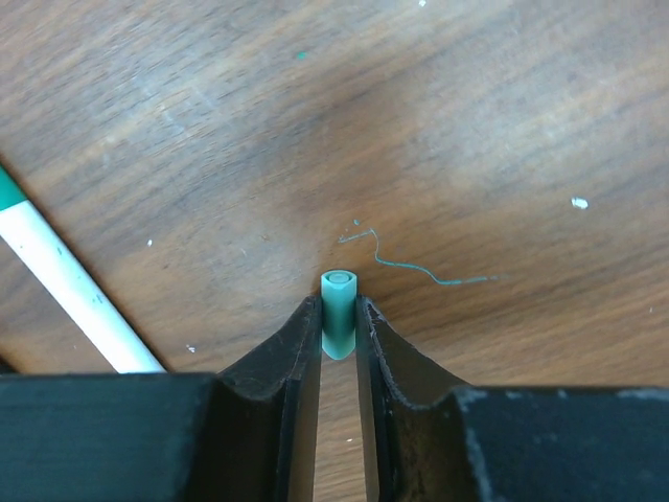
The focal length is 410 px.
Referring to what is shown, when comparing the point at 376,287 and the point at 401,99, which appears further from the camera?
the point at 376,287

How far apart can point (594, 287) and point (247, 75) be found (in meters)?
0.135

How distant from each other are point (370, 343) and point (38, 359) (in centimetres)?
15.6

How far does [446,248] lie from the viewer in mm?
140

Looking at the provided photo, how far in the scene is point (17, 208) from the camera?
0.137 meters

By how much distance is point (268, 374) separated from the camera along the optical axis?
0.081m

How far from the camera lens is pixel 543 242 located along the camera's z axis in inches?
5.39

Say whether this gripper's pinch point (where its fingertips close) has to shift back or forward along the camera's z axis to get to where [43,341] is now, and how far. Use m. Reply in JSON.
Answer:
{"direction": "forward", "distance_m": 0.019}

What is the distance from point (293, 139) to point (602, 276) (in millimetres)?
114

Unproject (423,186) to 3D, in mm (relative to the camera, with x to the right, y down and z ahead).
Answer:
(26, -23, 132)

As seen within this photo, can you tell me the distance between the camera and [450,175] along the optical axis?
130mm

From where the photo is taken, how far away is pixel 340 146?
0.128 m

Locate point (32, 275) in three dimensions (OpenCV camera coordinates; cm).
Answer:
(-11.9, 0.7, 15.6)

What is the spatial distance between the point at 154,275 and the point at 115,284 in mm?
17

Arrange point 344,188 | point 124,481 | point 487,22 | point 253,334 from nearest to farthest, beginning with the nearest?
point 124,481
point 487,22
point 344,188
point 253,334

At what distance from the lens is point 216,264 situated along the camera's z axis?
0.487ft

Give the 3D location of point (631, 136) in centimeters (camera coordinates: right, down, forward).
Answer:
(8.6, -3.6, 12.2)

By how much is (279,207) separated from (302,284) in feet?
0.098

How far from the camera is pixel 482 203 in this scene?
13.3 cm

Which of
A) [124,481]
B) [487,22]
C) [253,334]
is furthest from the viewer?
[253,334]

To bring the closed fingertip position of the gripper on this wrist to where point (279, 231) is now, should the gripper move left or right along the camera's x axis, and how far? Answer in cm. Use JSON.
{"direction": "left", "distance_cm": 2.0}

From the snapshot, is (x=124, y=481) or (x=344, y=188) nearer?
(x=124, y=481)

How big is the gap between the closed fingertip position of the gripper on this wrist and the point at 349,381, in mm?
36

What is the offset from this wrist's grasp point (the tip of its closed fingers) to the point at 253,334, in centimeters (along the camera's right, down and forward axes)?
(-3.3, 1.2, 1.0)

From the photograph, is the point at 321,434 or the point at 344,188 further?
the point at 321,434

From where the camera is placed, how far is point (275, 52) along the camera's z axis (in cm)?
11.9

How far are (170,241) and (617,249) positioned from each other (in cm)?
15.3
